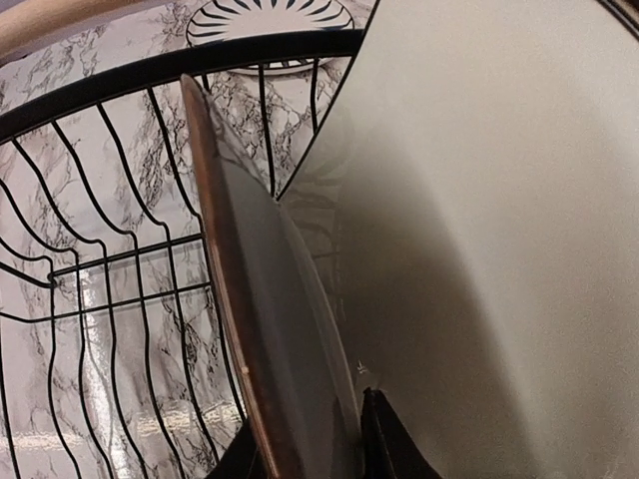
**Question:** Distance to the point at (319, 24) exceeds distance to the point at (180, 189) by how much? Roughly is fine.
**Answer:** 13 centimeters

**Question:** What's the camera depth reading for the cream plate located at (499, 200)? Roughly is fine.
**Answer:** 8 centimeters

**Question:** Taking the point at (176, 140) as the closer one, how much farther is the point at (293, 16)? Roughly is fine.
**Answer:** 9 centimeters

